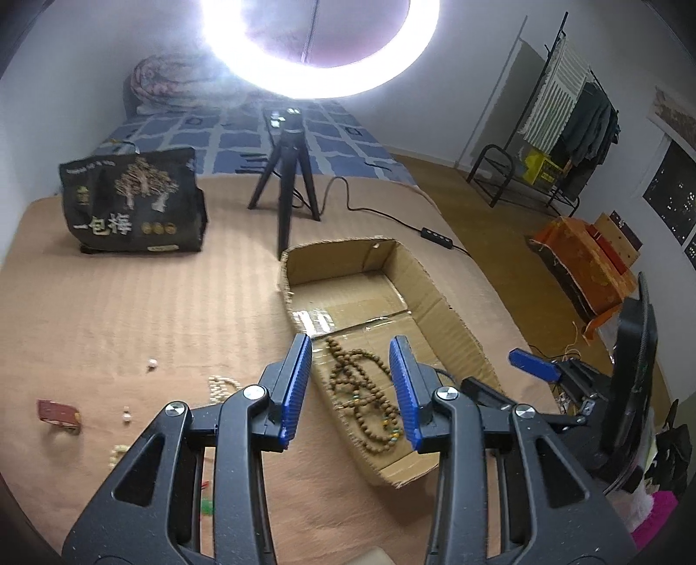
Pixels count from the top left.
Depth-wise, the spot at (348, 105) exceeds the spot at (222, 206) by 98.9 cm.
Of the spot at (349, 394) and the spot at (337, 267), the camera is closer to the spot at (349, 394).
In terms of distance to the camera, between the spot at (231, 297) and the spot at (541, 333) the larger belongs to the spot at (541, 333).
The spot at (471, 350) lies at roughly 27.9 cm from the camera.
